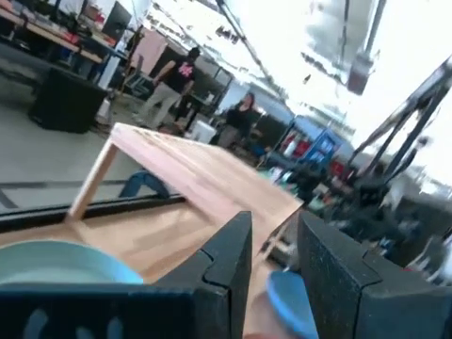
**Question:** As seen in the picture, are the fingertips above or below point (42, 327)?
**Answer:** above

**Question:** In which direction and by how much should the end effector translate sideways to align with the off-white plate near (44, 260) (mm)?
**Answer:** left 247

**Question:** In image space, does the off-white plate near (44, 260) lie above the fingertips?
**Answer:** no

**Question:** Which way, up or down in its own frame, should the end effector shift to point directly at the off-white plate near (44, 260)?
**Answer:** down

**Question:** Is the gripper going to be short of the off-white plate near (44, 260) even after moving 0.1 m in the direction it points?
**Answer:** yes

